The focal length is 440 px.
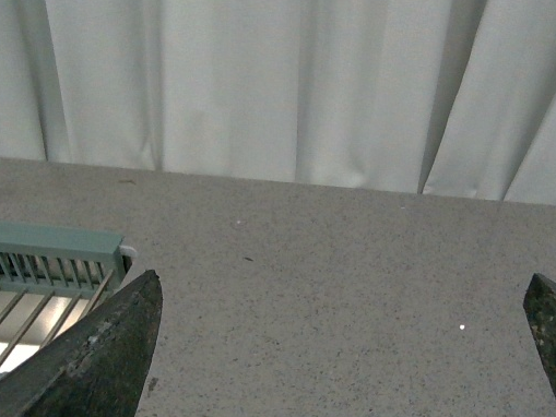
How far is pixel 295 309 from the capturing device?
1.498 feet

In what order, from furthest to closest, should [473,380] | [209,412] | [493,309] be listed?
[493,309], [473,380], [209,412]

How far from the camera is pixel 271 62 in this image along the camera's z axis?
56.5 centimetres

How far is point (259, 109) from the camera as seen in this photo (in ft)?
1.986

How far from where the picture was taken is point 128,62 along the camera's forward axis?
60.0cm

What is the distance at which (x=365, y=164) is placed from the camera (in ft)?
2.108

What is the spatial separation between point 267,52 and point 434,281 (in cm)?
35.0

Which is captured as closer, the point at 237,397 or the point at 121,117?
the point at 237,397

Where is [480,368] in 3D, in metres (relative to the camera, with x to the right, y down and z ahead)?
(0.192, 0.152, 0.402)

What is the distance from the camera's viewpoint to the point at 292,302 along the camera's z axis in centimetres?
46.4

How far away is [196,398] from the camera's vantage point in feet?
1.215

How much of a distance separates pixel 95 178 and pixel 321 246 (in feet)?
1.168

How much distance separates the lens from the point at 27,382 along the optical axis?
6.7 centimetres

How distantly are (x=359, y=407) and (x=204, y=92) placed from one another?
440mm

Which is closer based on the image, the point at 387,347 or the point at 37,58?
the point at 387,347

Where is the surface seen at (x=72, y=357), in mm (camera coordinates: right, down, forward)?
(-33, 24, 72)

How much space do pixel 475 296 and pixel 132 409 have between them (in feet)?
1.537

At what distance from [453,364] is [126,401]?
392 millimetres

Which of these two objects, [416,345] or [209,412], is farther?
[416,345]

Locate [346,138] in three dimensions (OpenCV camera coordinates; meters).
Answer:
(0.100, -0.101, 0.624)

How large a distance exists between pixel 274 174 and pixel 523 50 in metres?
0.371

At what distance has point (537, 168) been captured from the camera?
608mm

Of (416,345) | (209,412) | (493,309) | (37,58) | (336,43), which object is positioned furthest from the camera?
(37,58)
